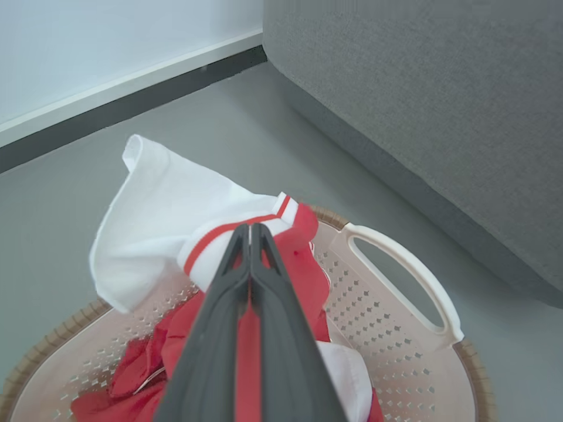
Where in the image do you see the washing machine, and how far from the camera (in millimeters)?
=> Washing machine not visible
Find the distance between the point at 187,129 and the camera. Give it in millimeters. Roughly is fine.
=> 477 mm
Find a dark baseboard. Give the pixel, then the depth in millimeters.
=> 50,132, 394 mm
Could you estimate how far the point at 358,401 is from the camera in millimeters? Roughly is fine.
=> 262 mm
